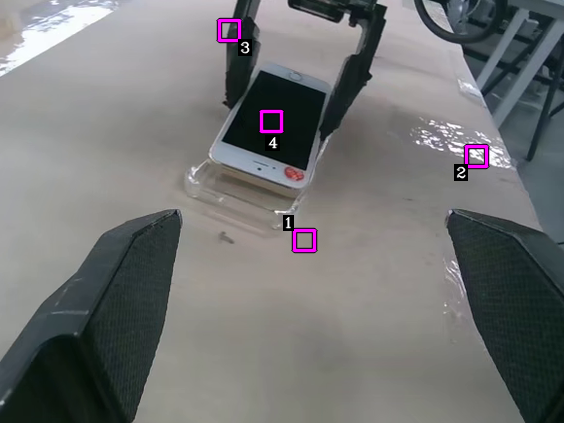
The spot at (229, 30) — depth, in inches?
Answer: approximately 8.6 inches
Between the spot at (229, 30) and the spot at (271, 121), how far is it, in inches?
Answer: approximately 2.3 inches
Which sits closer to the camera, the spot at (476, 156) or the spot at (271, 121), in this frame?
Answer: the spot at (271, 121)
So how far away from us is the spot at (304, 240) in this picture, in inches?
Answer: approximately 7.3 inches
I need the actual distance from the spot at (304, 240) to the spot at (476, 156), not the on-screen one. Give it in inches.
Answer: approximately 6.6 inches
